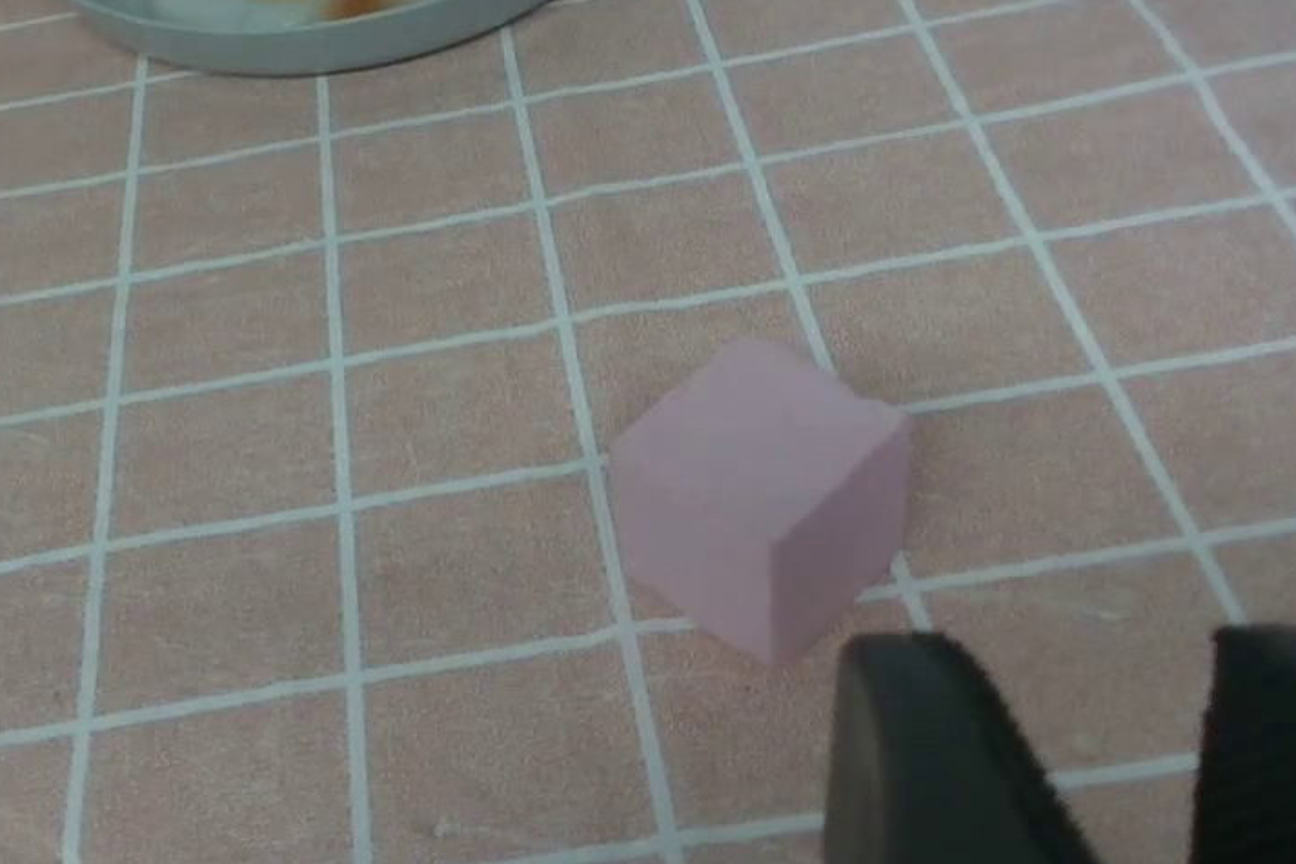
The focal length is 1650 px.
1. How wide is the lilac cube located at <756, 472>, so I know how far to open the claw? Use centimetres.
5.1
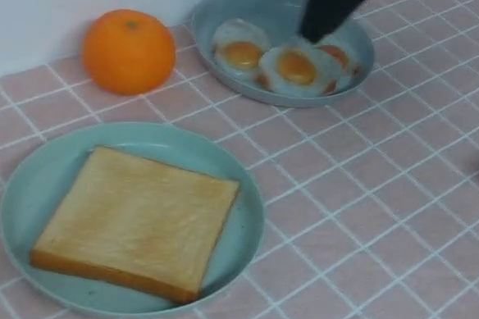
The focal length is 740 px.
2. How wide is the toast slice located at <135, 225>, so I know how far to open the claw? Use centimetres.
11.5
